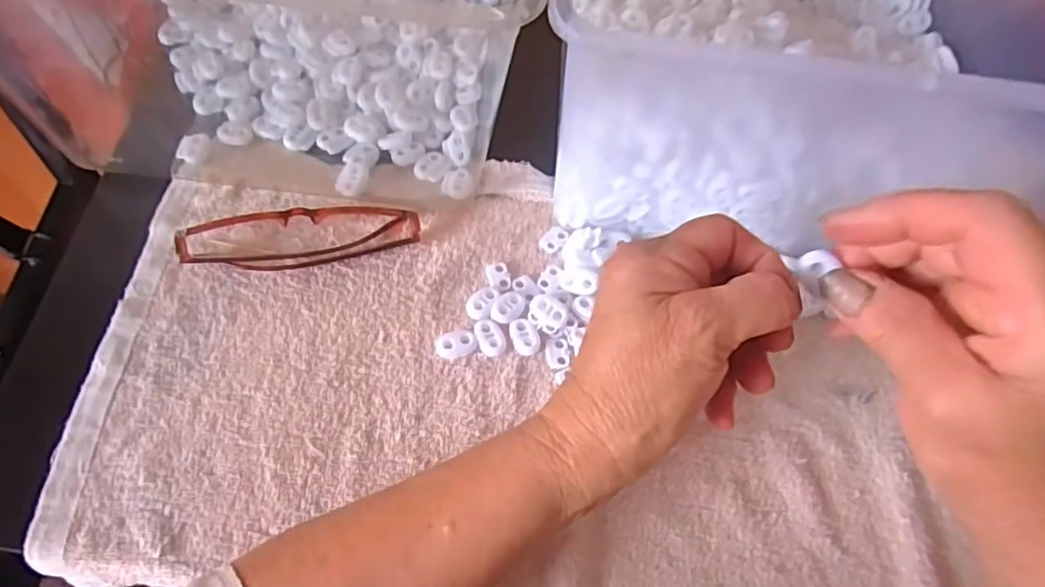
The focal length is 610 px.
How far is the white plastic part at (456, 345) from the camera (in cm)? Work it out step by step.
Edges: (434, 346), (478, 346)
Real span: about 2.4 cm
Apparent span = 478 - 434 = 44 px
Distance = focal length * real span / apparent span = 610 * 2.4 / 44 = 33.3 cm
